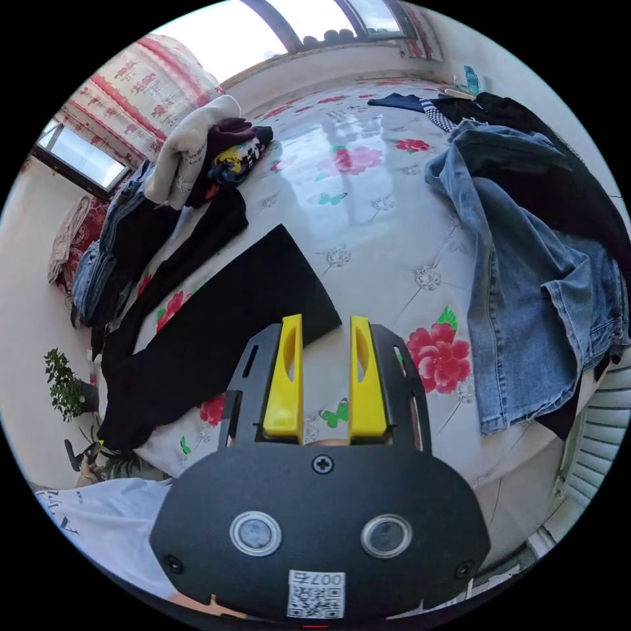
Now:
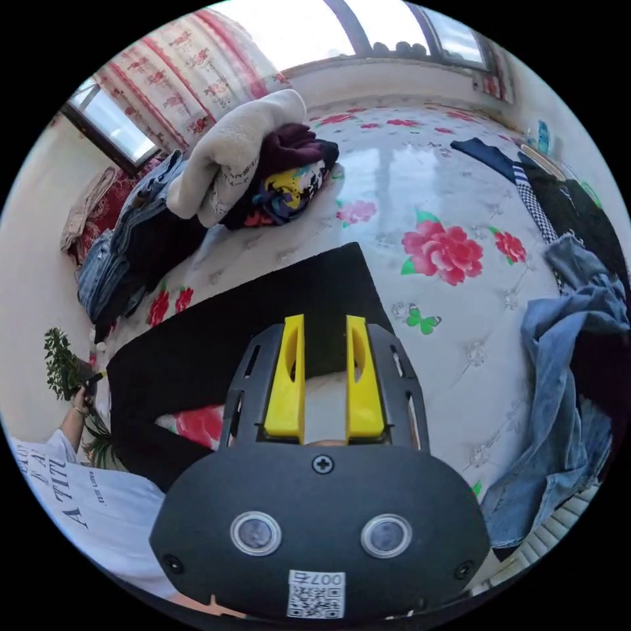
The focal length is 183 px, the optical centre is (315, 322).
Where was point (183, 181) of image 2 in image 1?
[156, 171]
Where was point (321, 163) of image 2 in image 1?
[256, 140]
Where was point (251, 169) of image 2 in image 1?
[202, 150]
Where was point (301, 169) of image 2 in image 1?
[239, 145]
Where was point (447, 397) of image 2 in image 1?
[367, 237]
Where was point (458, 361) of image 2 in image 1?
[370, 213]
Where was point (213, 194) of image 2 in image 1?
[179, 178]
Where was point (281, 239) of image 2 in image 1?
hidden
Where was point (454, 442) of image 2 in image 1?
[391, 272]
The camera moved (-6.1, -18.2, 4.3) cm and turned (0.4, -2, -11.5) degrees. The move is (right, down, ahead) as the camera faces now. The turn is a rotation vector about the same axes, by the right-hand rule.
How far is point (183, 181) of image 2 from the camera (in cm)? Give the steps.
Match in image 1: (156, 171)
Lens distortion: too large to triangulate
Estimated depth: about 21.7 cm
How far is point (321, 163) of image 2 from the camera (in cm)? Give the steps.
Match in image 1: (256, 140)
Lens distortion: too large to triangulate
Estimated depth: about 30.7 cm
